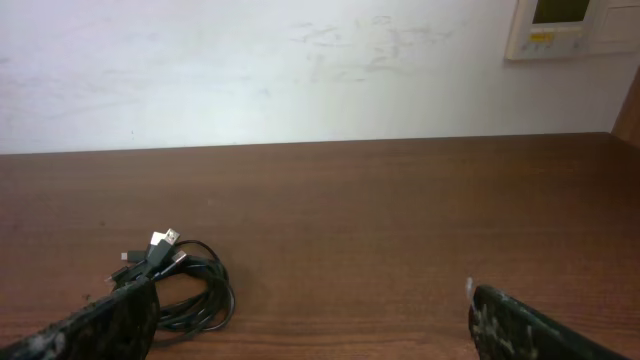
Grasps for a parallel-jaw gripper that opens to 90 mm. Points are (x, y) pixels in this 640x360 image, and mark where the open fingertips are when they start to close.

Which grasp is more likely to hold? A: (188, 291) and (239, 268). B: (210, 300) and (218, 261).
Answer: A

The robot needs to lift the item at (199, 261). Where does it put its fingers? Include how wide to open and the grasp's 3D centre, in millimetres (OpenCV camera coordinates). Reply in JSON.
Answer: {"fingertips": [[147, 276], [187, 248]], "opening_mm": 47, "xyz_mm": [-150, 84, 326]}

